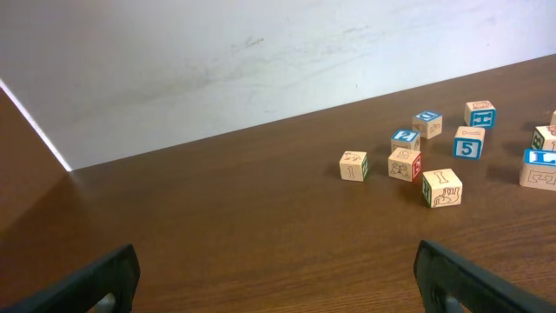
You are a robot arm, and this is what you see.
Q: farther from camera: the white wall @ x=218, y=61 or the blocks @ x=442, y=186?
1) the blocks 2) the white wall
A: 2) the white wall
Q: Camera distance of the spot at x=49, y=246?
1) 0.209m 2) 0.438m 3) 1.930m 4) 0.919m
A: 2) 0.438m
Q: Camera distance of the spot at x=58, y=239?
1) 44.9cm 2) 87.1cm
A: 1) 44.9cm
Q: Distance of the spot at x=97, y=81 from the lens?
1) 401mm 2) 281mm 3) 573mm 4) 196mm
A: 3) 573mm
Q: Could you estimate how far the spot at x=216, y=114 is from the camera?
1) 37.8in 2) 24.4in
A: 2) 24.4in
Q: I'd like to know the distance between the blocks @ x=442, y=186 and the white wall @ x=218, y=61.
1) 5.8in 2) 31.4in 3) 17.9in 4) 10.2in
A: 3) 17.9in
